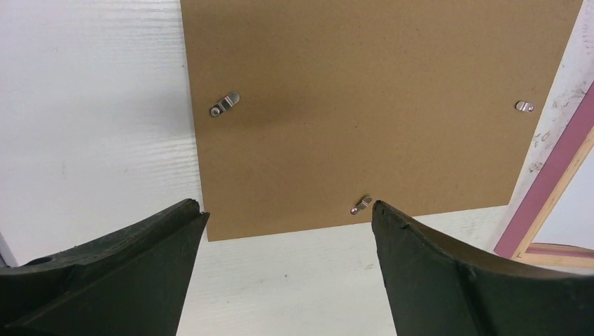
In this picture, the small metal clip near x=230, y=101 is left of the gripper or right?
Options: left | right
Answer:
left
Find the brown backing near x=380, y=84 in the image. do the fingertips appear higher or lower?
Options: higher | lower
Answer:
lower
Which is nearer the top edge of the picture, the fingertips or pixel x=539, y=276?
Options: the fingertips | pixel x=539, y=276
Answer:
the fingertips
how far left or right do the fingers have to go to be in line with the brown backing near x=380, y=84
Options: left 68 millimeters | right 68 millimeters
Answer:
right 68 millimeters
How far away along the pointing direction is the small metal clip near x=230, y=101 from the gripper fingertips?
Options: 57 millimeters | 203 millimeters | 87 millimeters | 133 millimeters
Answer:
87 millimeters
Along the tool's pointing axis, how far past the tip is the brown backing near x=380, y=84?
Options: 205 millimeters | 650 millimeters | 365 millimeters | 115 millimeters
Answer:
115 millimeters
